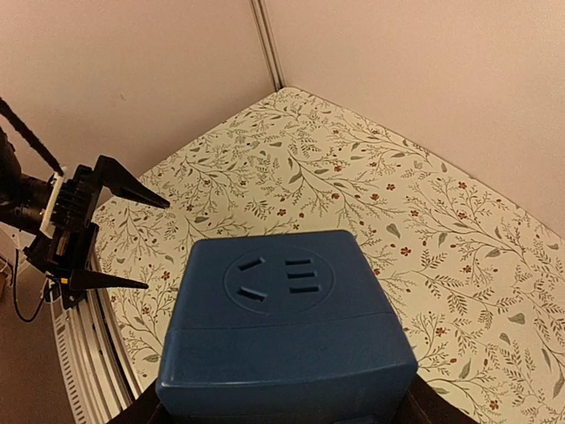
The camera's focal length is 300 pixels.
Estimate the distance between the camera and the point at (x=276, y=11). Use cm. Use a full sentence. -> From the lens, the point at (x=276, y=11) is about 69.0 centimetres away.
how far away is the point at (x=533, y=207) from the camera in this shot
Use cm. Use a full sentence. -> In this image, the depth of the point at (x=533, y=207) is roughly 42.0 centimetres.
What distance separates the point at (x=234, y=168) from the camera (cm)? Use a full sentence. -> Looking through the camera, the point at (x=234, y=168) is about 68.1 centimetres away.
